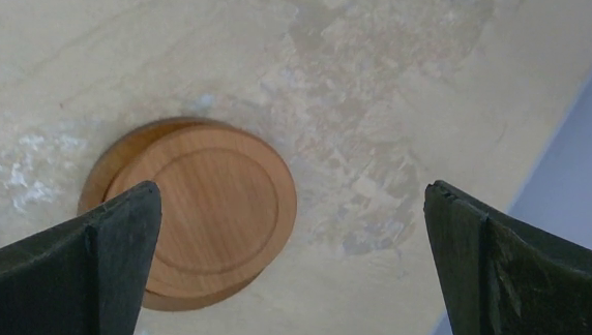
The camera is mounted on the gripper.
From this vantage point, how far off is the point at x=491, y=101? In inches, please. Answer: 12 inches
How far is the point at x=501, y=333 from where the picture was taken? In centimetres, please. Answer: 10 centimetres
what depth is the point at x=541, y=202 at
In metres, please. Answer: 0.36 metres
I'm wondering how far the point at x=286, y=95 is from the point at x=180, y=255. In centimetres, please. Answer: 11 centimetres
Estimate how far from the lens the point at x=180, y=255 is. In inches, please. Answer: 9 inches
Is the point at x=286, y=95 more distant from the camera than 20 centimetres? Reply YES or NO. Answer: YES
